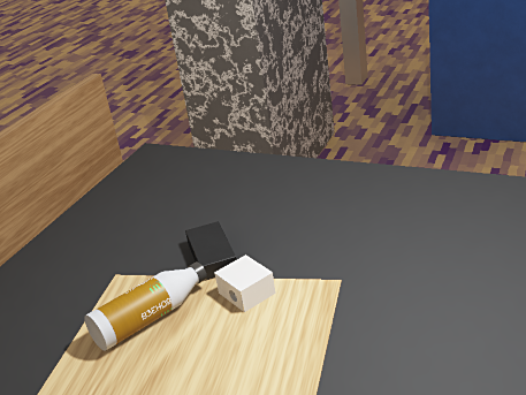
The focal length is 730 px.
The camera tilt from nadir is 60 degrees.
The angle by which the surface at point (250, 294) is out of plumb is 1 degree.
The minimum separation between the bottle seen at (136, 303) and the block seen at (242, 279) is 1.8 cm.
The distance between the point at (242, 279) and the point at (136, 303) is 14.8 cm.
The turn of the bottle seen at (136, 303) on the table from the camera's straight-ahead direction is 54 degrees.
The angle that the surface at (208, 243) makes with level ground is 0 degrees.
